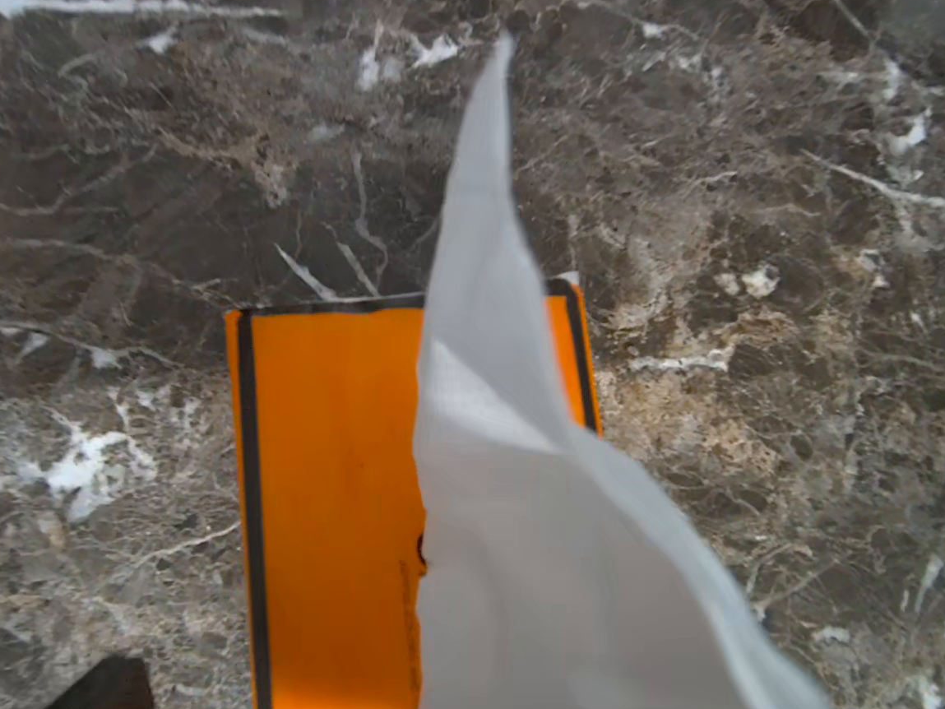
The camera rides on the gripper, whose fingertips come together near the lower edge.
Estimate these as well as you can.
sideways and up-down fingertip shift to the marble at (81,120): Left 12.2 cm, up 7.2 cm.
